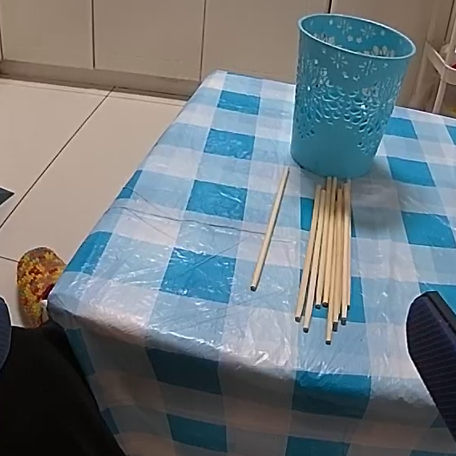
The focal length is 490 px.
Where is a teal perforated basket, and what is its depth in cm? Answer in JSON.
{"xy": [353, 62], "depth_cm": 46.2}
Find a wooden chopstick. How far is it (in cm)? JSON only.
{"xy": [287, 167], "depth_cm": 56.0}
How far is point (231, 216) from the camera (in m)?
0.480
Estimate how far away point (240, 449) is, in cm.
41.4
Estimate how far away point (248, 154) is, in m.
0.576
